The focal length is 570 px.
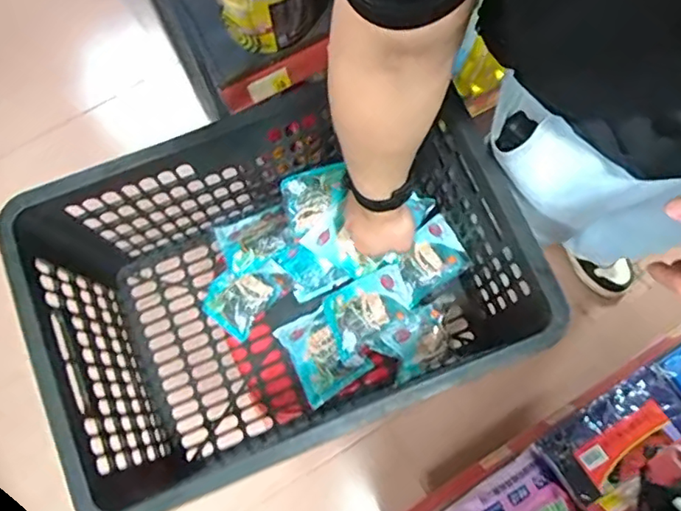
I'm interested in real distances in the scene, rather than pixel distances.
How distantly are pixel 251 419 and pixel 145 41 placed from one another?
1.158 m

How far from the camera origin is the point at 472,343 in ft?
2.543

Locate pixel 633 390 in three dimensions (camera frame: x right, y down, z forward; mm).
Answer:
(517, 238, 1000)

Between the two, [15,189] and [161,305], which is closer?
[161,305]

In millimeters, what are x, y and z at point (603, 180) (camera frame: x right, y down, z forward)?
(246, -70, 535)

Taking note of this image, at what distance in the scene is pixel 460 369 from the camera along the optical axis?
0.531m

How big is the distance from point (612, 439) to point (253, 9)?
2.888 feet

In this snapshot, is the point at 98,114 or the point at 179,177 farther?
the point at 98,114

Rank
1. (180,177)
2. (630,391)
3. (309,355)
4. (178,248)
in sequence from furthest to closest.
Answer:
(630,391)
(178,248)
(309,355)
(180,177)

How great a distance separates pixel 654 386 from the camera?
1.002 metres

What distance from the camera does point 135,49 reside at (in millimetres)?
1501

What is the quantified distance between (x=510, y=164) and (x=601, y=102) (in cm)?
13.1

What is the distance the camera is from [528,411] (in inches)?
45.67

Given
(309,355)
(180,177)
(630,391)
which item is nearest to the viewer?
(180,177)

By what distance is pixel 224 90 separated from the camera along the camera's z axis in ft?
2.608

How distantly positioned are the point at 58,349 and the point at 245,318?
9.57 inches

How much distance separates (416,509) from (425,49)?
0.906 metres

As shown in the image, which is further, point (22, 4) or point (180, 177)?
point (22, 4)

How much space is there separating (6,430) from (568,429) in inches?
43.38

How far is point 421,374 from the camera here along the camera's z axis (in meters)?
0.736

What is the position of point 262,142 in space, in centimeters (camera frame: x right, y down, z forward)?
(-9.0, -13.1, 66.4)

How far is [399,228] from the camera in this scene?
0.608 metres

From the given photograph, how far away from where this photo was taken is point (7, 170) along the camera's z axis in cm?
140.0
